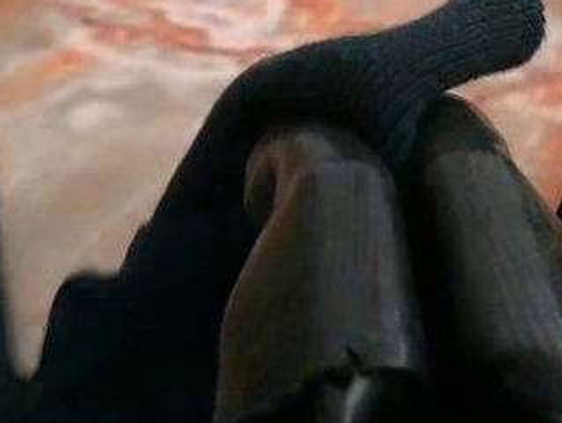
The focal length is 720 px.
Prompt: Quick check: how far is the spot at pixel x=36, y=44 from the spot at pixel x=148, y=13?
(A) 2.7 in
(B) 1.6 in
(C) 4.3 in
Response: (A) 2.7 in

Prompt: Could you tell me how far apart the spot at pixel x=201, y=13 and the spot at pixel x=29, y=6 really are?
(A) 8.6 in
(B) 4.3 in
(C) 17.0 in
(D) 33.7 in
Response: (B) 4.3 in

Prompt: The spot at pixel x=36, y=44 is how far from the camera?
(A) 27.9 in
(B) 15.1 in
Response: (B) 15.1 in

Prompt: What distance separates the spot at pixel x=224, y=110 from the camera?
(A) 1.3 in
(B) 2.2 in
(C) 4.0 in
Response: (C) 4.0 in

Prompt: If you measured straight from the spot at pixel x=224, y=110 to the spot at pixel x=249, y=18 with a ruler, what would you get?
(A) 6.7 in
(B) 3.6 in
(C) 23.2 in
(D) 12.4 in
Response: (D) 12.4 in

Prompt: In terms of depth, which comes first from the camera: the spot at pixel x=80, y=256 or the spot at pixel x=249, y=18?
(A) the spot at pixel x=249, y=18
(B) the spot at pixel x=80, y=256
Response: (B) the spot at pixel x=80, y=256

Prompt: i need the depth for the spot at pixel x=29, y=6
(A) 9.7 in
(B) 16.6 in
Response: (B) 16.6 in

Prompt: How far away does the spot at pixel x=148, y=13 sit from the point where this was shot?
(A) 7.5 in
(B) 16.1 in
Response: (B) 16.1 in

